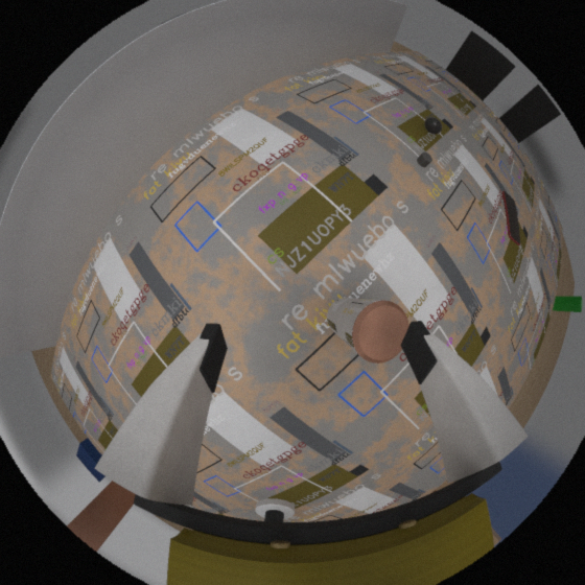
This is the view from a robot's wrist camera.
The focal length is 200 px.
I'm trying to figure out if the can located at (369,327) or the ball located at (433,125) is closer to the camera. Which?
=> the can
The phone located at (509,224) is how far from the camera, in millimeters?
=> approx. 273 millimeters
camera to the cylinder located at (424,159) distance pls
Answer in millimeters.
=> approx. 261 millimeters
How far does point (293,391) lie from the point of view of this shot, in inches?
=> approx. 11.1 inches
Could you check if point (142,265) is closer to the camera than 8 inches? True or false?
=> false
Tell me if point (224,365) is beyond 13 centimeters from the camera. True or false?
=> true
